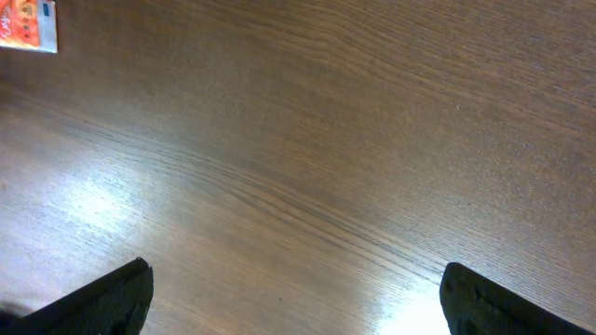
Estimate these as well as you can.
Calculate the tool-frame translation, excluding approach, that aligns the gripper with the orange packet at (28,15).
left 27cm / up 8cm
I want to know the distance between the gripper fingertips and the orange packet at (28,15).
39cm
